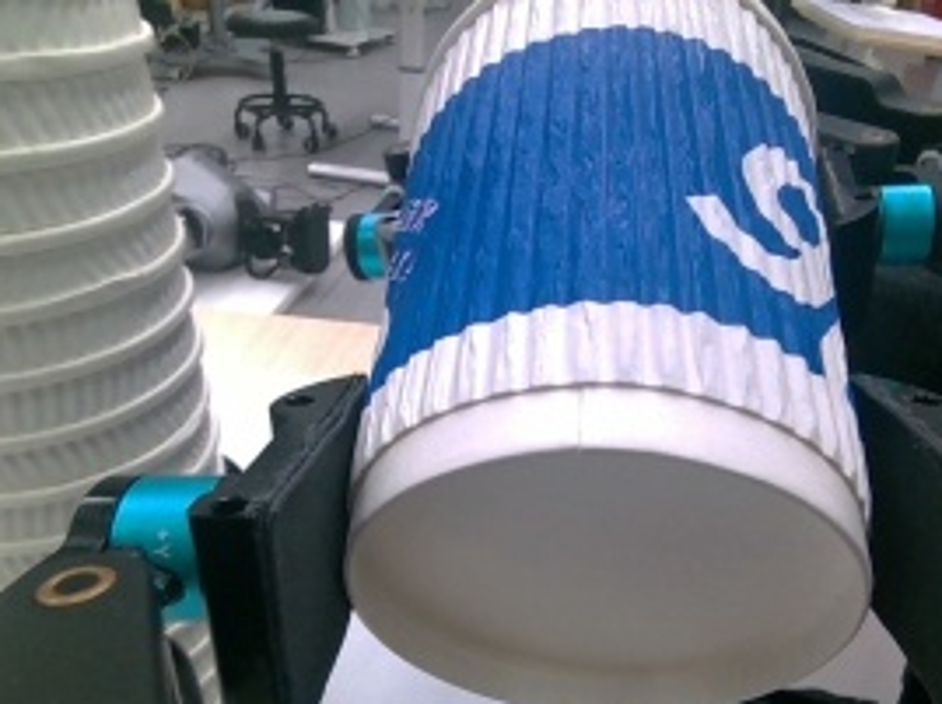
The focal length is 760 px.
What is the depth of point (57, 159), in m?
0.142
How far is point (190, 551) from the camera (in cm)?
8.1
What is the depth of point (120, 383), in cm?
17.1
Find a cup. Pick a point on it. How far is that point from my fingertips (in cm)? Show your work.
Where the fingertips would meet: pixel (600, 470), depth ≈ 11.4 cm
Cup: pixel (607, 376), depth ≈ 7.8 cm
Forward = object depth - fingertip depth = 7.8 - 11.4 = -3.6 cm
Right of the fingertips ≈ -0.2 cm
Down from the fingertips ≈ -1.2 cm
Total distance = sqrt(forward^2 + right^2 + down^2) = sqrt((-3.6)^2 + (-0.2)^2 + (-1.2)^2) = 3.8 cm
